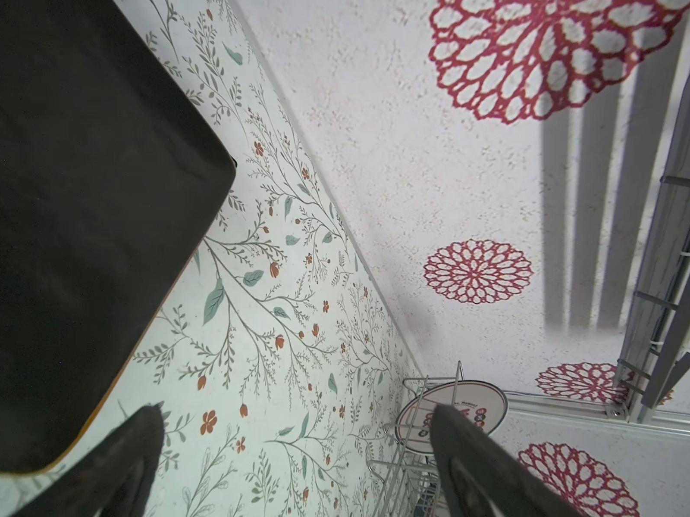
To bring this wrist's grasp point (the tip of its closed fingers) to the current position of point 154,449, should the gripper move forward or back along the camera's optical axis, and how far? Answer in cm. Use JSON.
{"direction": "back", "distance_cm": 1.7}

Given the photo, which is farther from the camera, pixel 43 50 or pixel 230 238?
pixel 230 238

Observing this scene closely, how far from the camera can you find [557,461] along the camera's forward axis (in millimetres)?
766

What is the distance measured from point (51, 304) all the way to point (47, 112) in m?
0.089

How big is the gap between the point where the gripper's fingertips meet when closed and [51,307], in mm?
124

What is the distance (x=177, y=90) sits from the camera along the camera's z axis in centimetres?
18.5

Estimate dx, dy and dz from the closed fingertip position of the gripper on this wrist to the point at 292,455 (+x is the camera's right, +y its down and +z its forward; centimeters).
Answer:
(-4.3, 15.1, 21.8)

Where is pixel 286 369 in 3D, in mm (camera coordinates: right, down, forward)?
(-67, 116, 316)

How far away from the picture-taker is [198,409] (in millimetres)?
214

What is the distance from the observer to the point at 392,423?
587 mm

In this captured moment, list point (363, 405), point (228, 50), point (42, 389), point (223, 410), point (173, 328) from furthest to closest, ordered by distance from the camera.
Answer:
point (363, 405), point (228, 50), point (223, 410), point (173, 328), point (42, 389)

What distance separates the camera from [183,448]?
201 mm

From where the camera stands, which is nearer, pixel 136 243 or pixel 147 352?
pixel 136 243

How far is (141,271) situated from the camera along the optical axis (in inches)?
5.96

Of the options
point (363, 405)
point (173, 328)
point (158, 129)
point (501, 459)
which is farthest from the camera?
point (363, 405)

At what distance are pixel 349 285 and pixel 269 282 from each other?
193 mm

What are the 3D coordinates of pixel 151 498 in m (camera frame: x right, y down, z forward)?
(-0.130, 0.152, 0.177)

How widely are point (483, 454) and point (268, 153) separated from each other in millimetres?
319

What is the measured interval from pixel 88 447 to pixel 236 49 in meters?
0.352

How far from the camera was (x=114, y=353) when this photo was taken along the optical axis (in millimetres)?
134

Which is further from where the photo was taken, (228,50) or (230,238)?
(228,50)

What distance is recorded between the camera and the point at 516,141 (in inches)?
15.85

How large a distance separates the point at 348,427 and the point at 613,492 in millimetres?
650

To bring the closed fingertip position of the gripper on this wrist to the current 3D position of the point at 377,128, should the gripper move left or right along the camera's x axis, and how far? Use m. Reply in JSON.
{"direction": "right", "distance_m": 0.058}

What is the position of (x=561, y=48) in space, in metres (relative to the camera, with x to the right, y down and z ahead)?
(0.212, -0.198, 0.331)

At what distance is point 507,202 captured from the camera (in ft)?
1.531
